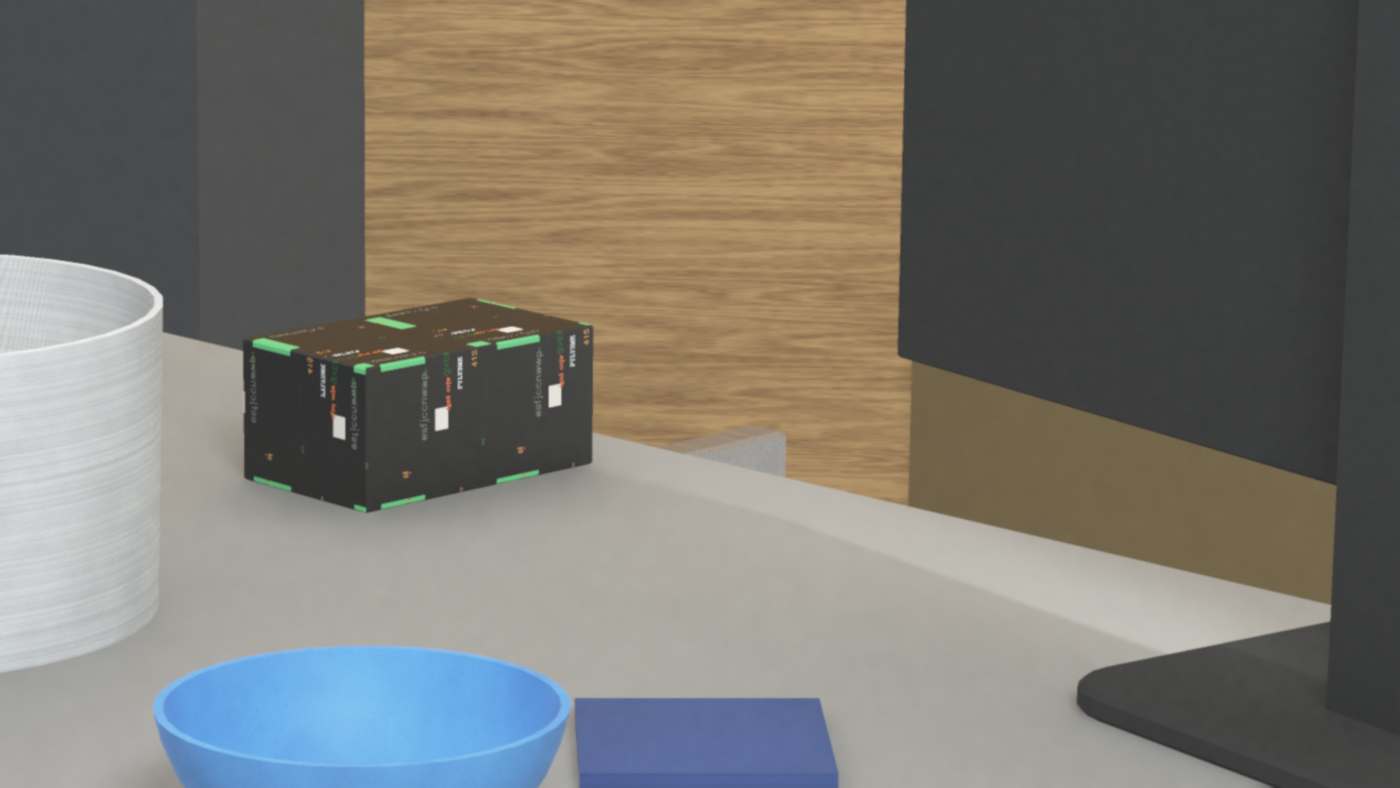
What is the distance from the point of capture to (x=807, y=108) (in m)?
4.20

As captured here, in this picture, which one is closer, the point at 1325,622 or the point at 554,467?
the point at 1325,622

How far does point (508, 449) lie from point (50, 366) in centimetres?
32.7

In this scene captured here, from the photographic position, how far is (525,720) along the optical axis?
4.625 ft

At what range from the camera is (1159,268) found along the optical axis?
1.60 metres

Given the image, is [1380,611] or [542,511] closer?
[1380,611]

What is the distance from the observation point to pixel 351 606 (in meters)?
1.66

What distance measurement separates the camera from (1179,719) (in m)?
1.50

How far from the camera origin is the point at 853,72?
4188 millimetres

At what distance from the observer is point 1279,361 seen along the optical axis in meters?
1.55

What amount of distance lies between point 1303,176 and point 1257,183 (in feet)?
0.08

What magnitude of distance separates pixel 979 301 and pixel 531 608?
20.6 cm

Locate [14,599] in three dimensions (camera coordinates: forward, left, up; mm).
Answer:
(1569, 242, -72)

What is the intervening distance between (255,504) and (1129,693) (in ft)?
1.43

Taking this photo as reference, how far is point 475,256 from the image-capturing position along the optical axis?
423.5 centimetres

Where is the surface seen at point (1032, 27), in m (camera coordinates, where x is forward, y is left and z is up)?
(1.640, -0.123, 0.135)

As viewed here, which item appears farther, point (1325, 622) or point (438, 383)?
point (438, 383)
